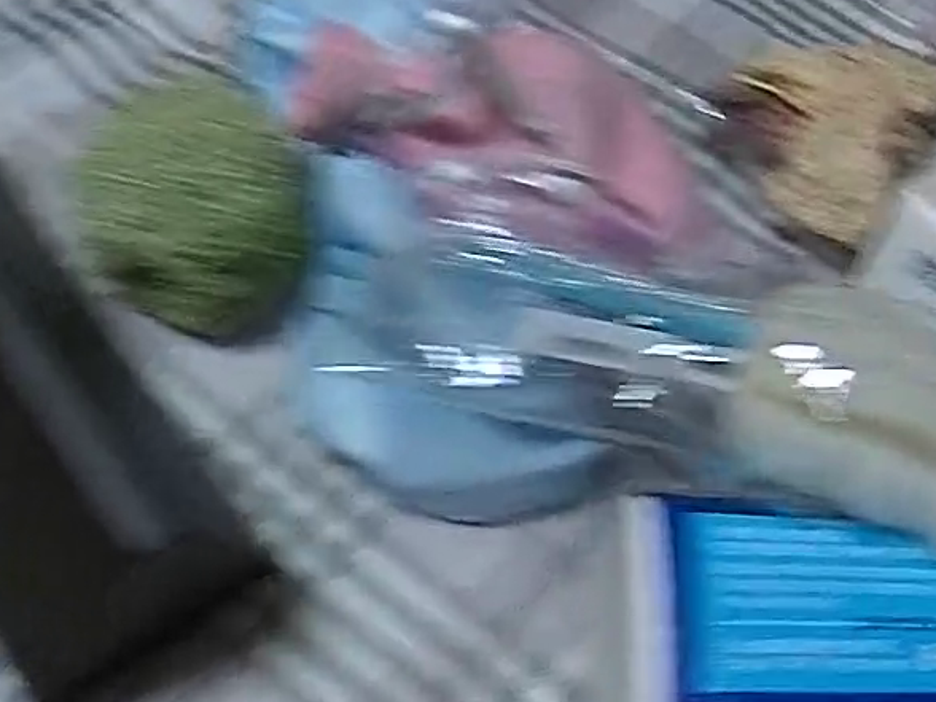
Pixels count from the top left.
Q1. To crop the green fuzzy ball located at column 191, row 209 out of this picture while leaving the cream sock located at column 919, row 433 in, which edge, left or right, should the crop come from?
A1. left

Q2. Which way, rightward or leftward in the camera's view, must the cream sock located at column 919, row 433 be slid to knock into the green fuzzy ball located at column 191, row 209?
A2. leftward

